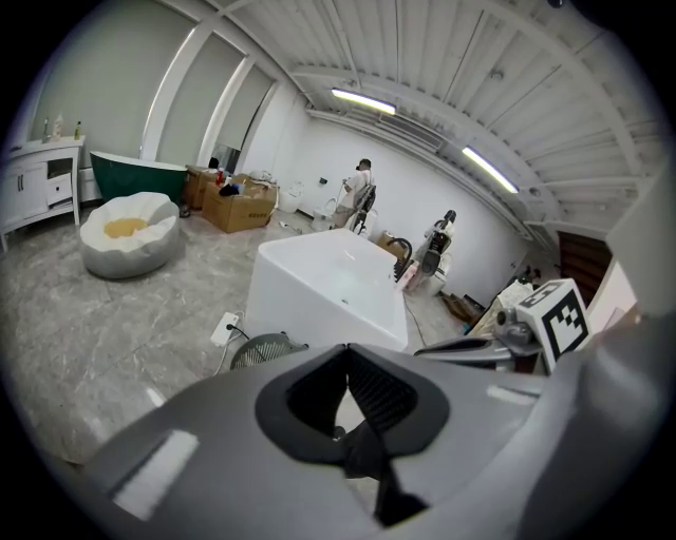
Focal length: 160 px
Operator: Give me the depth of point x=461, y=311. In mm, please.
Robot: 2873 millimetres
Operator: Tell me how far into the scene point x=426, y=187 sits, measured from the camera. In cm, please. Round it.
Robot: 316 centimetres
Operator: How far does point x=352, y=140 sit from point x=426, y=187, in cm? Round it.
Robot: 207 centimetres
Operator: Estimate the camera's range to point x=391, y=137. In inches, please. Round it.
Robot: 106 inches
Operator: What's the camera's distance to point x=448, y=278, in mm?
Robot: 3580 millimetres
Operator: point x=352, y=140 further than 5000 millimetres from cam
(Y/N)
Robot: N
